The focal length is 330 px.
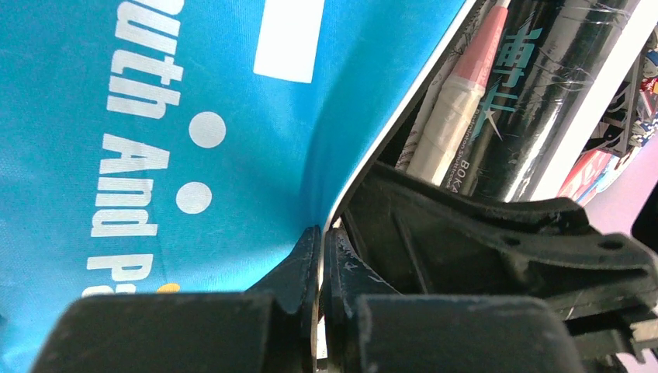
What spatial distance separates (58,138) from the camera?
3.62 inches

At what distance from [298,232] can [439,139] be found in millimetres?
124

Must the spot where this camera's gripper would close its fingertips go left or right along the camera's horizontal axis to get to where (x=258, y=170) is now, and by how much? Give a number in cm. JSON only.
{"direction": "left", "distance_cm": 2.4}

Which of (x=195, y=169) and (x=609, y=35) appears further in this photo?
(x=609, y=35)

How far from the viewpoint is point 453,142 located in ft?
0.71

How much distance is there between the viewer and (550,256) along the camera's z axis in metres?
0.12

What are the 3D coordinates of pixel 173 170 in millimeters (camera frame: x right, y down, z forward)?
(-52, -7, 110)

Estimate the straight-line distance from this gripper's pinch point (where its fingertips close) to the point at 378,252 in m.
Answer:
0.03

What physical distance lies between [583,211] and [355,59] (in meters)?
0.13

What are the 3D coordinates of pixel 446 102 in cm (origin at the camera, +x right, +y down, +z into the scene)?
(7.4, -5.5, 21.1)

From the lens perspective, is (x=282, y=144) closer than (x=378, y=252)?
Yes

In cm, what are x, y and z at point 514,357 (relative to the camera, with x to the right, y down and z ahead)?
(1.6, 1.5, 2.9)

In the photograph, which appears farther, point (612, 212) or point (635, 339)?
point (612, 212)

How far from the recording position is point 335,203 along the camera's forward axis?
0.13 meters

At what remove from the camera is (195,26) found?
0.318 ft

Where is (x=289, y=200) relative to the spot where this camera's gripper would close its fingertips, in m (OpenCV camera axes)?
(-0.014, -0.015, -0.016)

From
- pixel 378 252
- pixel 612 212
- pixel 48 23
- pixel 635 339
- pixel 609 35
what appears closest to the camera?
pixel 48 23

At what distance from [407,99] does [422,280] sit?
7.7 centimetres

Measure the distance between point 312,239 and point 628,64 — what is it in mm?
284

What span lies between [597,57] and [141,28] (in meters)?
0.24

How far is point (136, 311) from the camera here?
0.03 metres

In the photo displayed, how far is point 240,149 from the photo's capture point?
11.8cm

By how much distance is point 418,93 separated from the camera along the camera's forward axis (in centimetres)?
12.2

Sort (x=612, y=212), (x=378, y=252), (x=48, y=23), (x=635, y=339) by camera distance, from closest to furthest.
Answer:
(x=48, y=23), (x=635, y=339), (x=378, y=252), (x=612, y=212)

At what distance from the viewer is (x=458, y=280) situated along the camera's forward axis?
0.464ft

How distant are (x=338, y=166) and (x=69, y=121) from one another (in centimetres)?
8.6

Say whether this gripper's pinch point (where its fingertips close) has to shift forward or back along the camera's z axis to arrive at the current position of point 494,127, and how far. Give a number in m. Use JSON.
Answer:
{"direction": "forward", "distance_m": 0.067}
